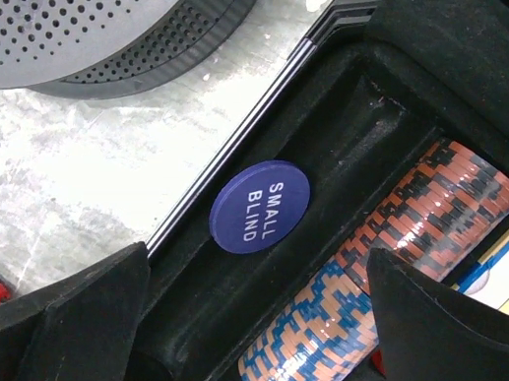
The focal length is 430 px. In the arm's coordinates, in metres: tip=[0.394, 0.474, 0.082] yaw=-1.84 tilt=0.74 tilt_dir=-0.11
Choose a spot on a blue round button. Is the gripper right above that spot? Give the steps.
Blue round button: at (259, 206)
Where the gripper would land: (273, 229)
Offset right in the picture ≈ -0.005 m
Offset up in the picture ≈ 0.012 m
Picture right, in the arm's axes = (cos(yaw), sin(yaw)) = (cos(-1.84), sin(-1.84)) = (-0.266, -0.964)
Picture up, in the arm's axes = (-sin(yaw), cos(yaw)) = (0.964, -0.266)
Move = offset right × picture right + offset up × picture up = -0.005 × (-0.266, -0.964) + 0.012 × (0.964, -0.266) = (0.013, 0.002) m
Target = tip + move = (0.394, 0.474) + (0.013, 0.002) = (0.407, 0.476) m
Length of the move = √(0.013² + 0.002²) = 0.013 m
Lined up (within 0.02 m)? 0.013 < 0.02, so yes
